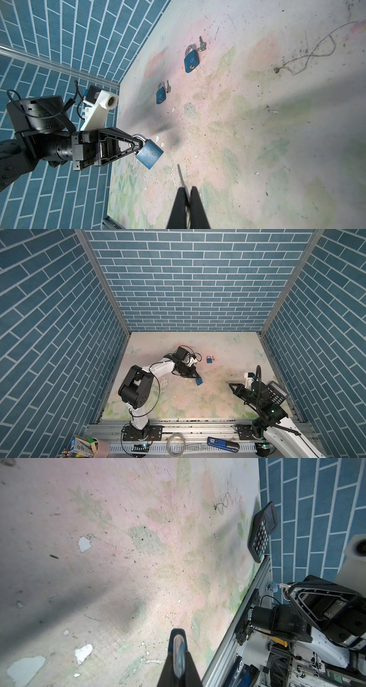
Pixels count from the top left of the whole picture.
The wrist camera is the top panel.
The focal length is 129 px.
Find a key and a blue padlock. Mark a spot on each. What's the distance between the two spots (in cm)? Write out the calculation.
Key: at (180, 175), depth ≈ 27.9 cm
Blue padlock: at (150, 154), depth ≈ 23.8 cm
Gap in the image plane ≈ 7.6 cm
Depth gap = 27.9 - 23.8 = 4.1 cm
Distance = √(gap in the image plane² + depth gap²) = √(7.6² + 4.1²) = 8.6 cm
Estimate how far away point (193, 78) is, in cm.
30.2
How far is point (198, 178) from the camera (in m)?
0.242
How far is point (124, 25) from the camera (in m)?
0.546
